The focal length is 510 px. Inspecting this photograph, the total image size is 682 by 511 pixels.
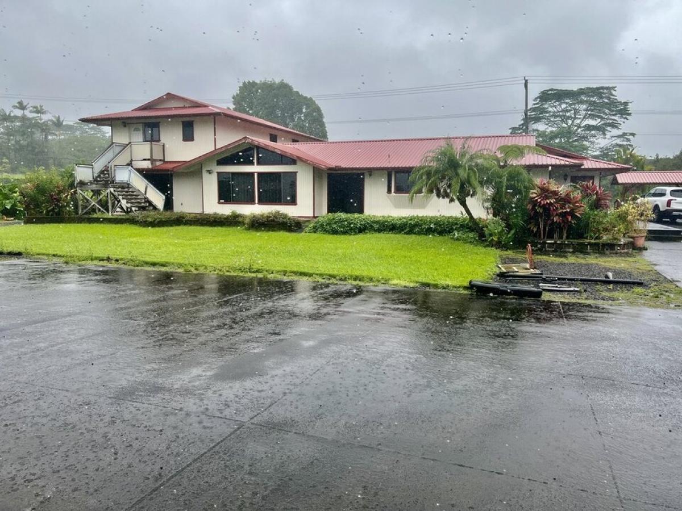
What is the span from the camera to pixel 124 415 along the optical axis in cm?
370

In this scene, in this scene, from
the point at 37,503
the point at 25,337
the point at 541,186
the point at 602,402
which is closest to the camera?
the point at 37,503

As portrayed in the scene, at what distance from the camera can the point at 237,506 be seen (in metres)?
2.69

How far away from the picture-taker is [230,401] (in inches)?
157

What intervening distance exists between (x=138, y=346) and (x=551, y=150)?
72.5ft

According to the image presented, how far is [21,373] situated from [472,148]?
63.8 feet

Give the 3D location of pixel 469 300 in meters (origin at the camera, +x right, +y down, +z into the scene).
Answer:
(2.05, 0.72, 8.04)

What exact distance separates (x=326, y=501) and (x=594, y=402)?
2492 mm

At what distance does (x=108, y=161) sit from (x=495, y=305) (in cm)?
2291

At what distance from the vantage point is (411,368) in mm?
4801

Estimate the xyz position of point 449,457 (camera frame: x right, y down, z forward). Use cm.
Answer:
(68, 128, 318)

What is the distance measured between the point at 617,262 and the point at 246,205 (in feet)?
50.0

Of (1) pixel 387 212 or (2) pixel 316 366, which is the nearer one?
(2) pixel 316 366

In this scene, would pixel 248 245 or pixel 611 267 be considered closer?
pixel 611 267

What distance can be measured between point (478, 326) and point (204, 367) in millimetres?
3460

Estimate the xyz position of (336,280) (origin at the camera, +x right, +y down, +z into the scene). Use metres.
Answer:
(-0.09, 0.48, 9.84)

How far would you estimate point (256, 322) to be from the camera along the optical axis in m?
6.55

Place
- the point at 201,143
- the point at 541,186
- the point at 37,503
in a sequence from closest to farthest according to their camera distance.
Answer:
1. the point at 37,503
2. the point at 541,186
3. the point at 201,143

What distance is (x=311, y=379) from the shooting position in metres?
4.49

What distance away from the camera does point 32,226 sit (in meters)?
21.9

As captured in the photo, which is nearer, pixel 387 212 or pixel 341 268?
pixel 341 268

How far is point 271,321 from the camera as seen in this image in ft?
21.6

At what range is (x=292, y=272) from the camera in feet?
34.4
